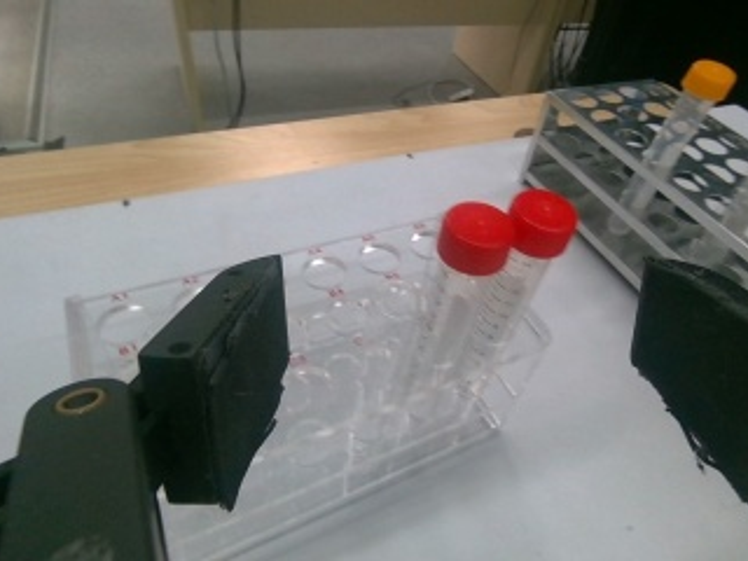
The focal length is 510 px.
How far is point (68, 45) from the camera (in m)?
1.902
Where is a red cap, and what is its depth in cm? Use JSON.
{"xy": [475, 230], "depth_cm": 13.9}
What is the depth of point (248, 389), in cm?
7.9
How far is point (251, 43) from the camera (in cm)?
211.9
